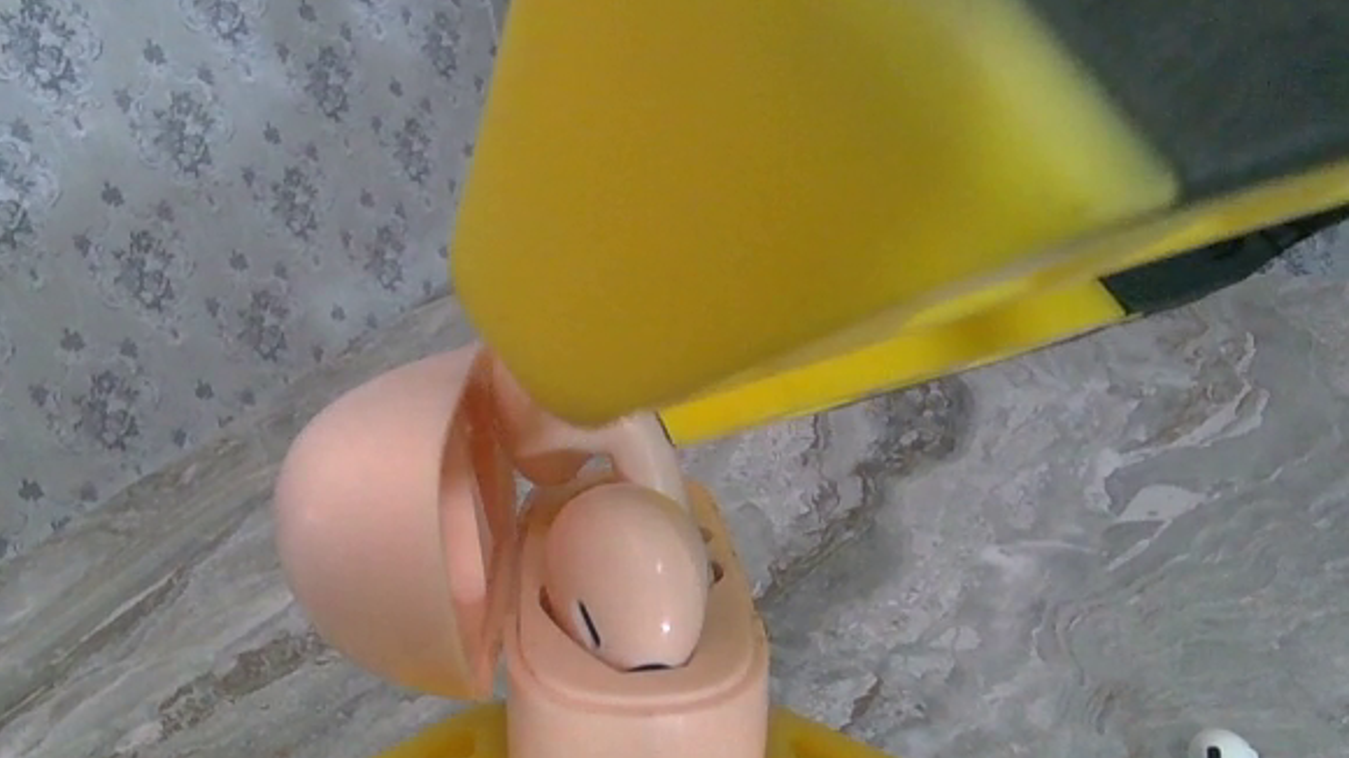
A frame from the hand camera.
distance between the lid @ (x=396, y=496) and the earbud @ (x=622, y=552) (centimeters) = 1.7
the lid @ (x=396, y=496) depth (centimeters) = 6.6
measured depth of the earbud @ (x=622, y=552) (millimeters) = 67
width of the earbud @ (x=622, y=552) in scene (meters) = 0.012
